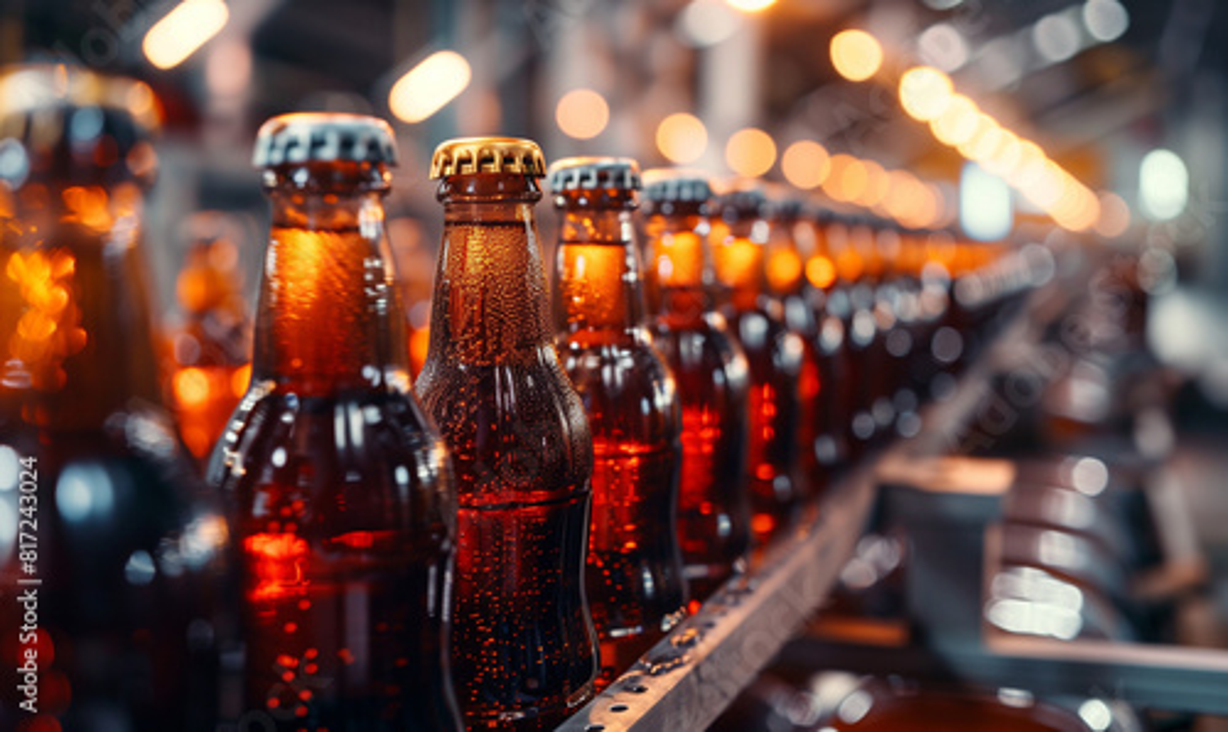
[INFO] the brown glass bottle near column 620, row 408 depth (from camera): 62 centimetres
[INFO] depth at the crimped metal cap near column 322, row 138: 45 centimetres
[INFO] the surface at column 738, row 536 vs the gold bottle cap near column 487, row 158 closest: The gold bottle cap near column 487, row 158
